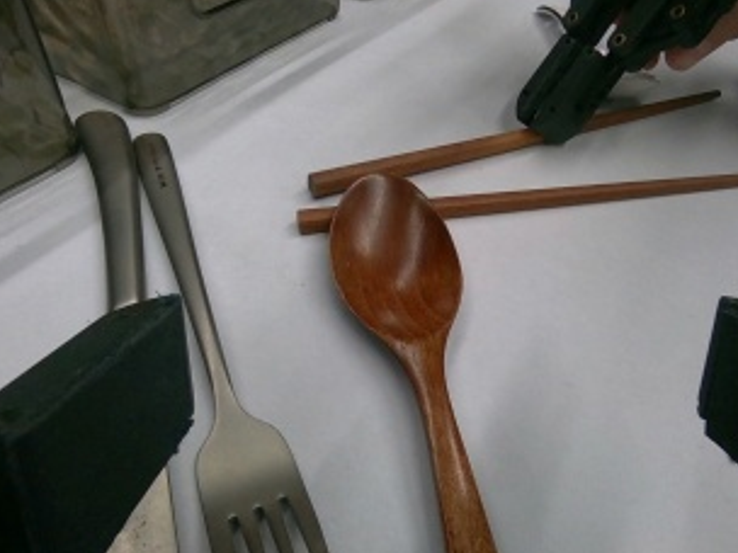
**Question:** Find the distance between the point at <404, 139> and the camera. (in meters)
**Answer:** Approximately 0.233 meters

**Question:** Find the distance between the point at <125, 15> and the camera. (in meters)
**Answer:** Approximately 0.196 meters

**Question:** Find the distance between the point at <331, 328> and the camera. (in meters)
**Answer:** Approximately 0.162 meters

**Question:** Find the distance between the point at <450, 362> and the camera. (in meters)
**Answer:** Approximately 0.158 meters

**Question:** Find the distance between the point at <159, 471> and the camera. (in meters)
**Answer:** Approximately 0.078 meters

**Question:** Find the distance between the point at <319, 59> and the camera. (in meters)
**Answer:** Approximately 0.273 meters

